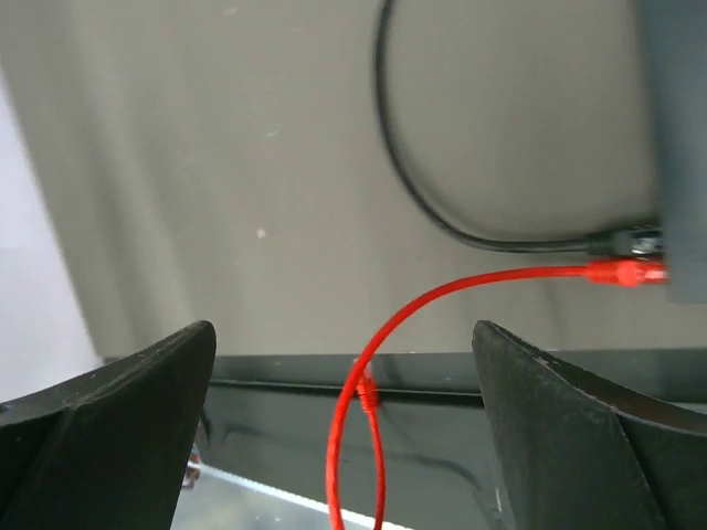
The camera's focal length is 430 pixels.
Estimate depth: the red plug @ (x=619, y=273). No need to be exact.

about 21cm

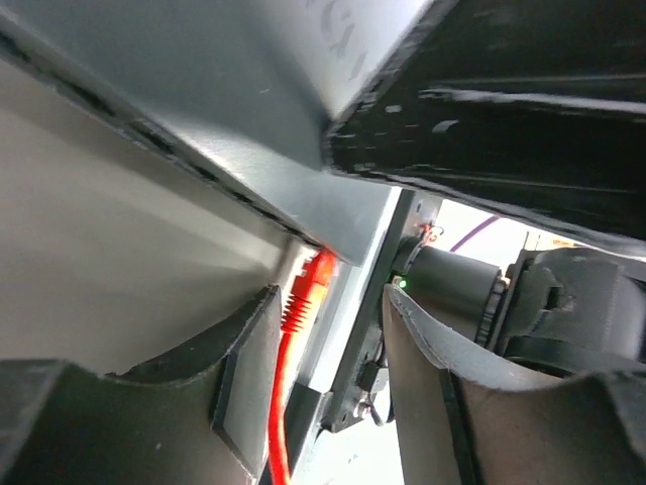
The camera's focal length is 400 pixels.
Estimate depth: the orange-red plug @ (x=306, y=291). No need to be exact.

about 15cm

